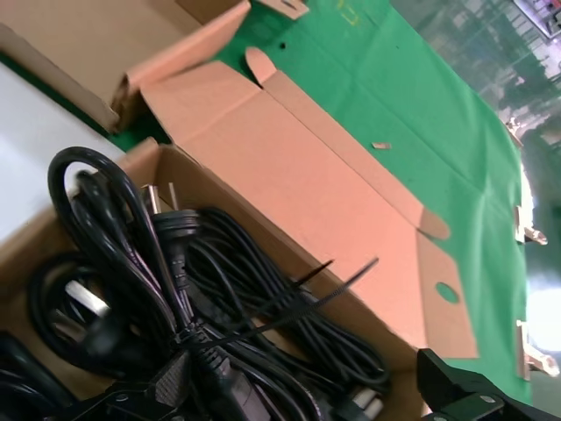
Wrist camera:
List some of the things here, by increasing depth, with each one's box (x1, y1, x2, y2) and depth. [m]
- black power cable: [29, 147, 388, 421], 0.154 m
- open cardboard box: [0, 139, 423, 421], 0.212 m
- open cardboard box: [0, 0, 308, 131], 0.271 m
- metal clip: [516, 320, 560, 381], 0.425 m
- metal clip: [515, 206, 548, 246], 0.548 m

